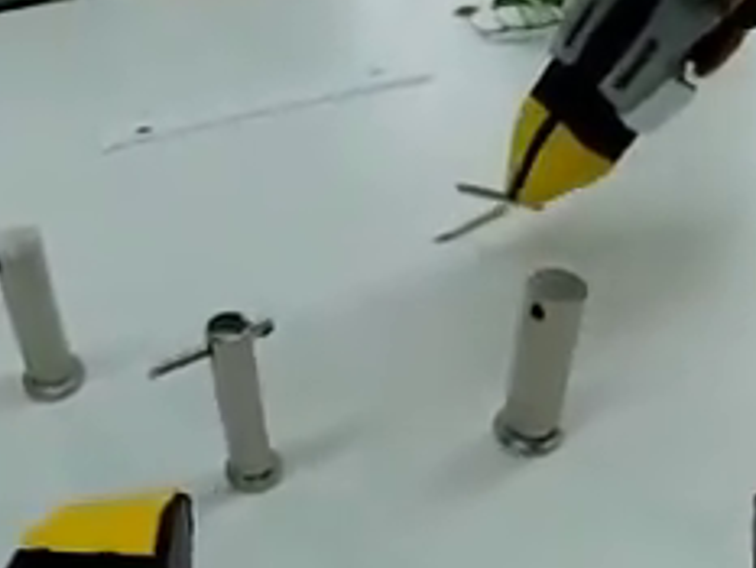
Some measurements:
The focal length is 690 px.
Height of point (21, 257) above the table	6.1cm
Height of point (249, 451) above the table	1.7cm
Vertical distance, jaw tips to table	7.8cm
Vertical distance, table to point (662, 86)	10.6cm
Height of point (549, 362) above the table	4.0cm
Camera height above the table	18.2cm
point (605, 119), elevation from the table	8.5cm
